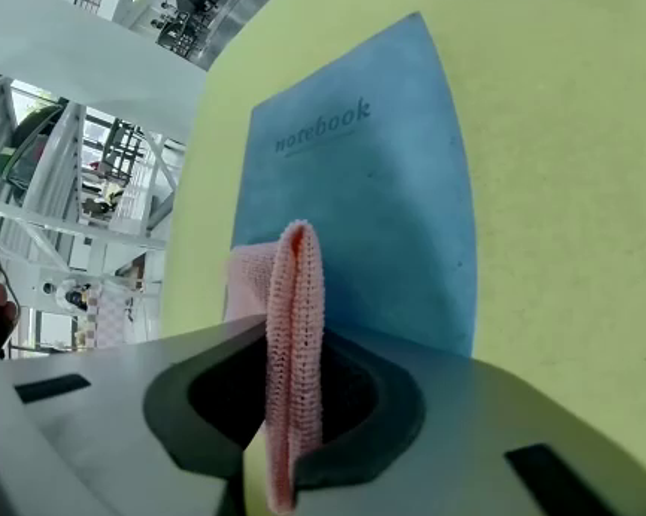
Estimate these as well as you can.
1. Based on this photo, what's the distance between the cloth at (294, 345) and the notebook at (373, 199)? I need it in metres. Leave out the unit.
0.069
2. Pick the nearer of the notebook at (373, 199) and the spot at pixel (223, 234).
notebook at (373, 199)
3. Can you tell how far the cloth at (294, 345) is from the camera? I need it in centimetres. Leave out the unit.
8.2
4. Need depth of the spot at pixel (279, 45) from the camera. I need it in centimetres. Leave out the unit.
17.4
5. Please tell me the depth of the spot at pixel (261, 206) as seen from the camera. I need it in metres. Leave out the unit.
0.143
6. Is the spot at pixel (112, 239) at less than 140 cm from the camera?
Yes
